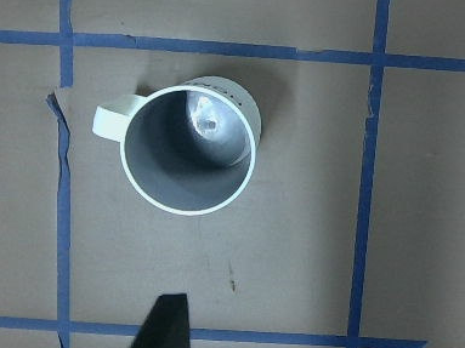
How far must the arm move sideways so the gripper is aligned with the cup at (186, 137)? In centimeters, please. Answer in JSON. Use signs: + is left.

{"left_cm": 11.4}

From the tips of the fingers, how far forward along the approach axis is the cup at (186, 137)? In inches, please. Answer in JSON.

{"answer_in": 11.2}

